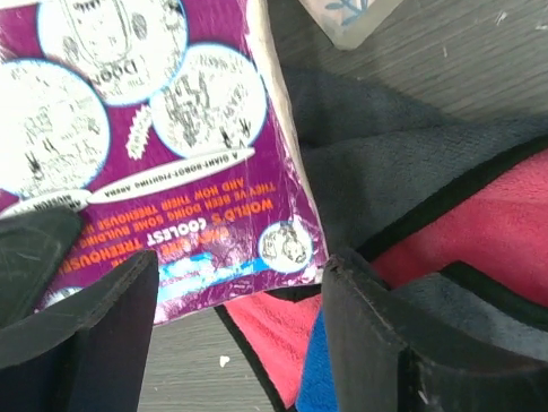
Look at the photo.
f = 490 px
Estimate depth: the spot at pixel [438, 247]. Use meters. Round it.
0.23
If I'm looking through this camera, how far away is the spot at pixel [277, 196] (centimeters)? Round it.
19
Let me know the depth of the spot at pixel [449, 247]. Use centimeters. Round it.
23
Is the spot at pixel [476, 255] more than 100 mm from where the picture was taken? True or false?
true
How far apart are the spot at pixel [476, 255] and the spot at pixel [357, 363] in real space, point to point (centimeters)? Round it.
14
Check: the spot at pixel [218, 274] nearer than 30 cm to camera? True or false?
true
